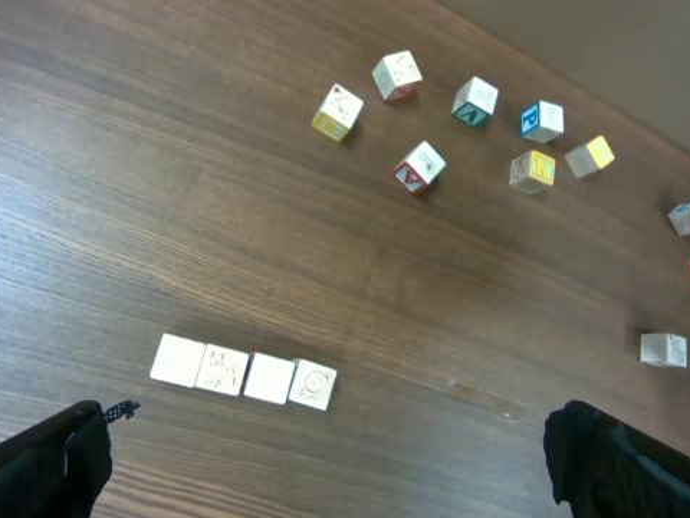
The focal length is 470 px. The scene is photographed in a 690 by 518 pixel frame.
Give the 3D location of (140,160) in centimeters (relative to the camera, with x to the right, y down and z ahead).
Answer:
(-15.7, -7.6, 35.5)

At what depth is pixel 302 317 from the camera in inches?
14.83

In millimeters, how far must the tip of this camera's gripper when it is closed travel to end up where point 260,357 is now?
244

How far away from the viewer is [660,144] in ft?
1.890

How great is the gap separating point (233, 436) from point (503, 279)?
0.931 feet

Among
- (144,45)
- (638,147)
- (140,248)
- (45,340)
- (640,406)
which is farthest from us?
(638,147)

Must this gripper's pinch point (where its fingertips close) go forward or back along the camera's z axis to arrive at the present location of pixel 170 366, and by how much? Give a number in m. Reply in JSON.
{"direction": "forward", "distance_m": 0.213}

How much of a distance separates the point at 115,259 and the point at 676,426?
0.573 m

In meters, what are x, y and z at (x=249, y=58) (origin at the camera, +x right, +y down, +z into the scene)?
(-0.083, -0.174, 0.404)

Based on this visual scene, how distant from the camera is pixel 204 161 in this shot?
372mm

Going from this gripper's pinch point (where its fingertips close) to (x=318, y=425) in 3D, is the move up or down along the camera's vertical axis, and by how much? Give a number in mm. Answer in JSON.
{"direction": "down", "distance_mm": 96}

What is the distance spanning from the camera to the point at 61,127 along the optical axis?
1.114 ft

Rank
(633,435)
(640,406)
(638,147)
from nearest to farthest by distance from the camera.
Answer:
(633,435) → (640,406) → (638,147)

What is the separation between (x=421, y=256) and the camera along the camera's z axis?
42.7 cm

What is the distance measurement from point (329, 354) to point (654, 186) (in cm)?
45.2

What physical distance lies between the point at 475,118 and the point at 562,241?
0.518 feet

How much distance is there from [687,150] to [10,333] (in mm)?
742

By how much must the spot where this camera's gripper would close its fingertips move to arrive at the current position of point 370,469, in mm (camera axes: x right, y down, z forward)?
(22, 135, 277)

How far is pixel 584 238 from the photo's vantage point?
0.502m

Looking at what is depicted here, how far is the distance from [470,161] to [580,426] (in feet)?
1.336

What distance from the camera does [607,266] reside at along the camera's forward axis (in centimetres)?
50.6

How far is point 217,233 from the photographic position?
365 mm

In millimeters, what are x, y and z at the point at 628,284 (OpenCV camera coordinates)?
(311, 27, 512)

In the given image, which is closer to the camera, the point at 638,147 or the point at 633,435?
the point at 633,435

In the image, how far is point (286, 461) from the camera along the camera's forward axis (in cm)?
35.1

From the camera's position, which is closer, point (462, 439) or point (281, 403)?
point (281, 403)

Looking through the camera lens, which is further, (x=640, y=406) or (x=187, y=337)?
(x=640, y=406)
